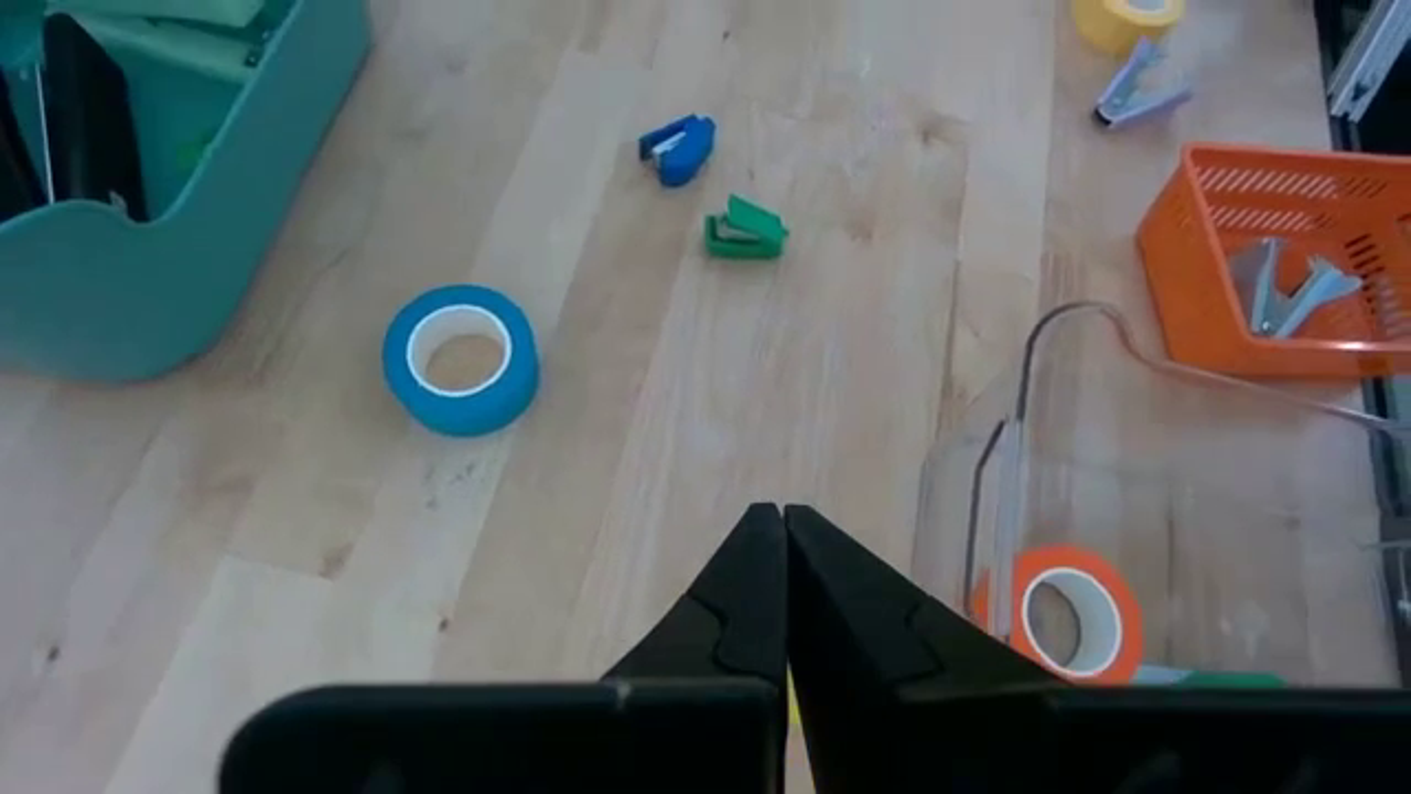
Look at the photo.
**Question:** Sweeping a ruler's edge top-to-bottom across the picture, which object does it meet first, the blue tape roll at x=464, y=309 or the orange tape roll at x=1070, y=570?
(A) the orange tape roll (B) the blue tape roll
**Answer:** B

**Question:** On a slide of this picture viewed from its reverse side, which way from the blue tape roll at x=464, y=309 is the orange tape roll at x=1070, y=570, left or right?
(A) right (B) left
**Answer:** B

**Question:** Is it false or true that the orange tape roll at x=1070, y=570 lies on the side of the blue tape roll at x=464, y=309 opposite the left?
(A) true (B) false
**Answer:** A

